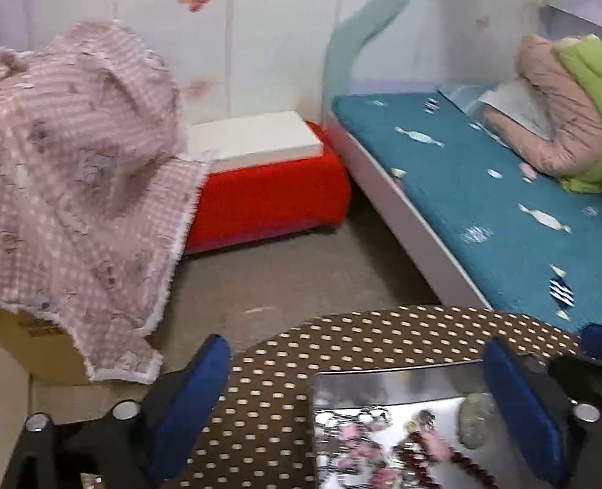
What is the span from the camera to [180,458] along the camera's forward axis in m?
0.08

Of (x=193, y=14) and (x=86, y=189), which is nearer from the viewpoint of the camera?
(x=86, y=189)

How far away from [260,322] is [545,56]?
137.0 centimetres

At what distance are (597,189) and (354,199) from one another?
1.00 meters

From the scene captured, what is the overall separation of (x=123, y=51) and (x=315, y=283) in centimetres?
96.3

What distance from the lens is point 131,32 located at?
79.1 centimetres

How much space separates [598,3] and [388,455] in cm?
195.8

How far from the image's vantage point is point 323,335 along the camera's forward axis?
0.895 feet

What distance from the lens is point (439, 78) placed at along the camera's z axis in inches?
54.60

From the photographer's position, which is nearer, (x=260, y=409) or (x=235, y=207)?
(x=260, y=409)

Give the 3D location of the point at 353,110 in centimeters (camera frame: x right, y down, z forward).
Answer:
(18.6, -50.4, 123.7)

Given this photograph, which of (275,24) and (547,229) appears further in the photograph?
(275,24)

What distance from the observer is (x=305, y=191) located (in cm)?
119.7

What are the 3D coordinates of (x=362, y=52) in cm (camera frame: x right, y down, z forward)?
(21.7, -75.6, 122.2)

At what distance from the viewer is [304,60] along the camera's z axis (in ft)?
3.96

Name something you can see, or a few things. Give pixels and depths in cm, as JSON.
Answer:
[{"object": "round table", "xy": [264, 448], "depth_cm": 20.8}, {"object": "shiny metal tray", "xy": [385, 382], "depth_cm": 19.2}]

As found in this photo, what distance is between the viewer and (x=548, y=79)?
911 mm

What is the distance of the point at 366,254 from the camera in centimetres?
131.5
